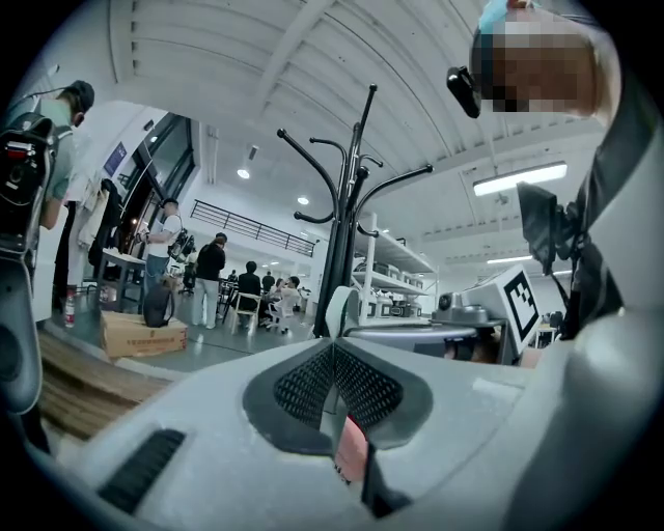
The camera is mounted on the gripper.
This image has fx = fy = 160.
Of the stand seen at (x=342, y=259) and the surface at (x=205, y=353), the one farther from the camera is the surface at (x=205, y=353).
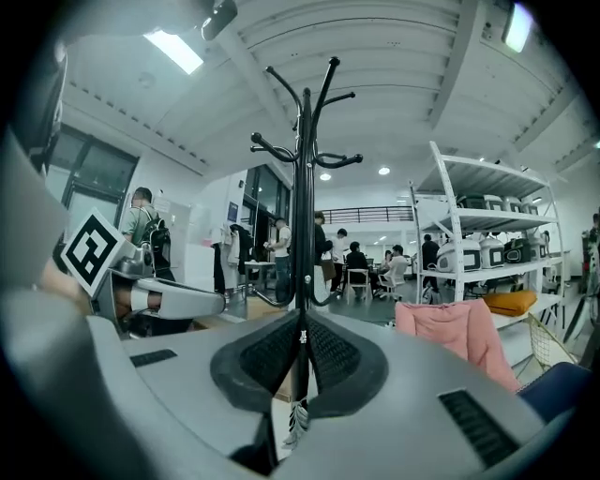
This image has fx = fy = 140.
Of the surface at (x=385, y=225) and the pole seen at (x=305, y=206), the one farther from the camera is the surface at (x=385, y=225).
